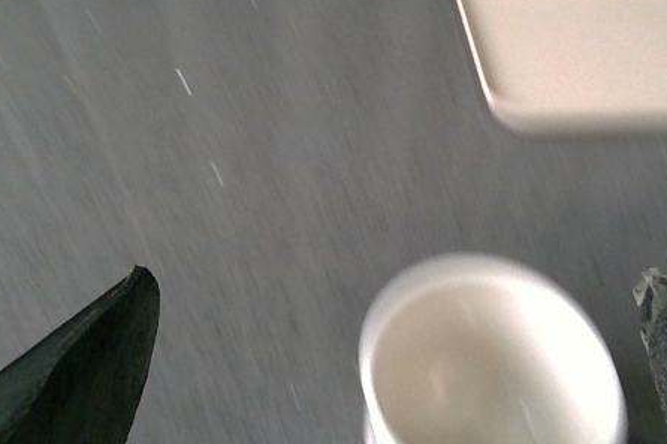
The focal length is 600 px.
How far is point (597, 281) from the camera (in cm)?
34.0
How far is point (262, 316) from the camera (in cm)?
32.4
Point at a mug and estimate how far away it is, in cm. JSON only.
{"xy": [491, 389], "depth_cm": 29.5}
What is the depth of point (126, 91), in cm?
44.9
